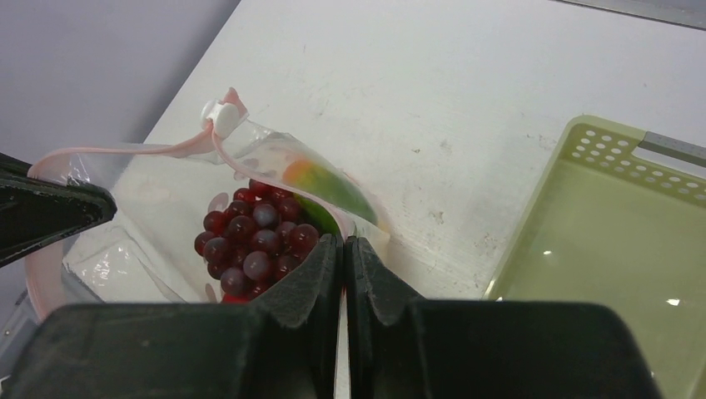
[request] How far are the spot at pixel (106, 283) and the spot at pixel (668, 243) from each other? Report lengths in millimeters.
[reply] approx. 744 mm
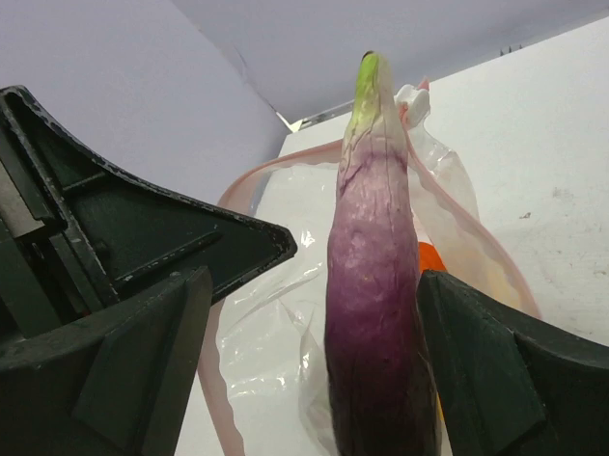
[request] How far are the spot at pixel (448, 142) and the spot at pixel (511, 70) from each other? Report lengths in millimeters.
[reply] approx. 129 mm
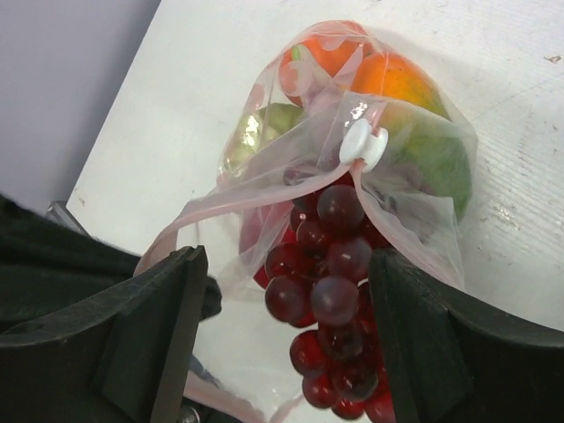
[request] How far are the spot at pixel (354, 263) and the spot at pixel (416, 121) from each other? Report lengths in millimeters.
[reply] approx. 92 mm
